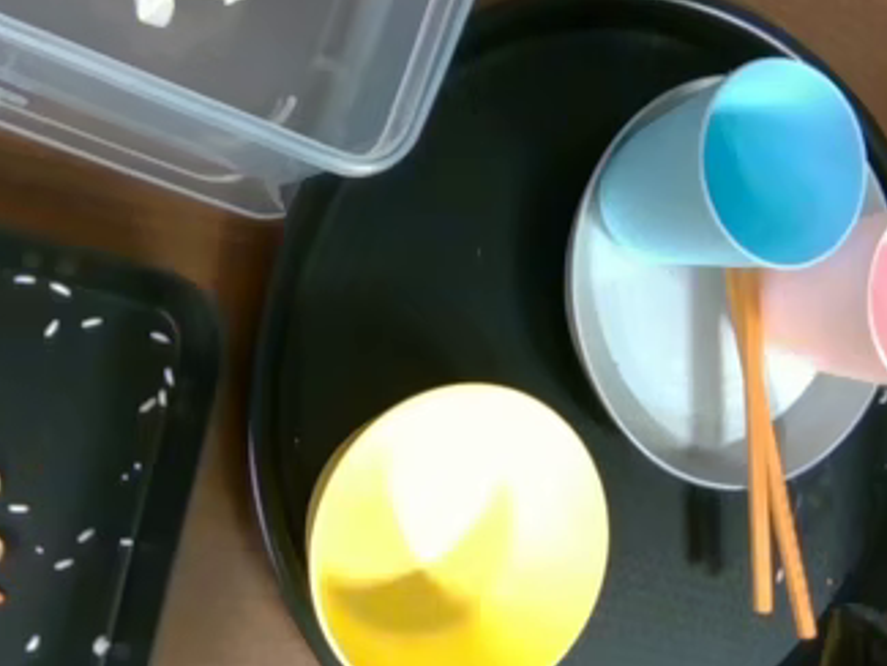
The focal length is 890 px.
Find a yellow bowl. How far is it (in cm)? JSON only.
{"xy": [457, 517], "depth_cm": 36.9}
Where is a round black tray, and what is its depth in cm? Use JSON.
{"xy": [413, 304], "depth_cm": 36.6}
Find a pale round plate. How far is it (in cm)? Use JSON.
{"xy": [650, 328], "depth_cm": 40.2}
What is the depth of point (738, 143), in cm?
36.0
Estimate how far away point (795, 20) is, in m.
0.443
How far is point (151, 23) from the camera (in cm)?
30.7
